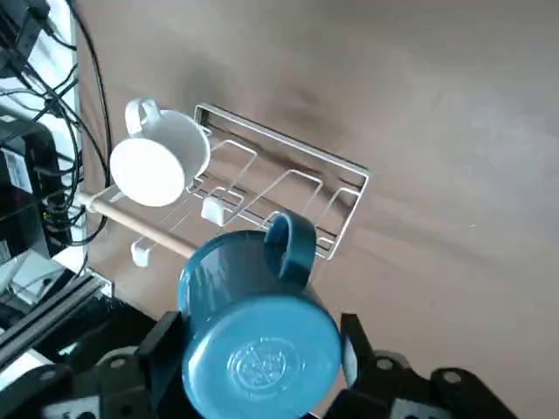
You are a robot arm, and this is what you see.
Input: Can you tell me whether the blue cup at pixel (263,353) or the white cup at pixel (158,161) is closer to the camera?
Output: blue cup
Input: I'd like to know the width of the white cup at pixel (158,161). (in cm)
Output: 7.4
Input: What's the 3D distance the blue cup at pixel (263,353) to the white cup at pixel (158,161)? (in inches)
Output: 8.2
